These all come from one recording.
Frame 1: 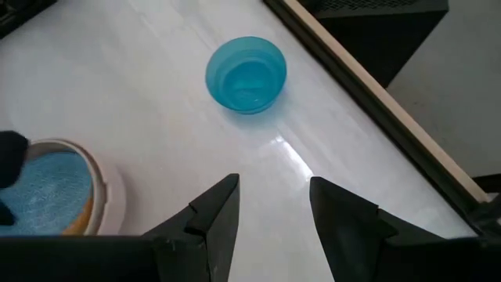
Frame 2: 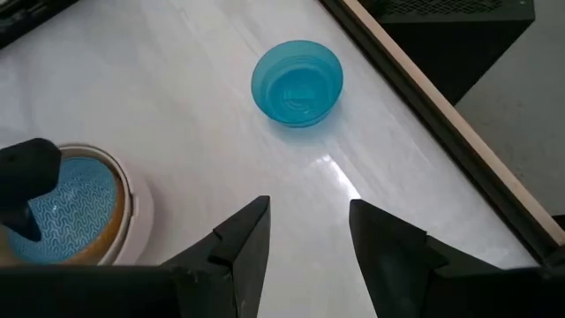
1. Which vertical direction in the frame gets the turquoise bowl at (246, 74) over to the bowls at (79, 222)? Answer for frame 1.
down
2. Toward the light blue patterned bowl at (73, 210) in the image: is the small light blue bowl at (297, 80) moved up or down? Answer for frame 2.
down
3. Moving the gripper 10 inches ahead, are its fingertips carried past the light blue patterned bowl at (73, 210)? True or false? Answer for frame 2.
true
